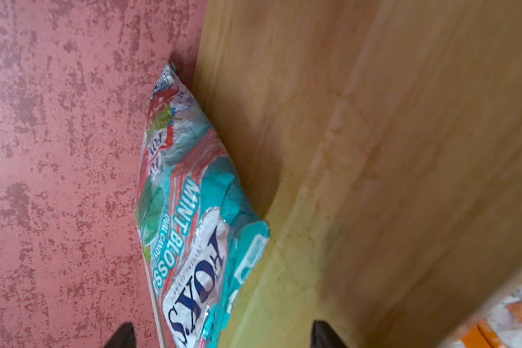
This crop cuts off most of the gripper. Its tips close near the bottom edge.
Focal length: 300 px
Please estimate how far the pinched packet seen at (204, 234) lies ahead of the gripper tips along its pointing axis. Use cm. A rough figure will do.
Approximately 7 cm
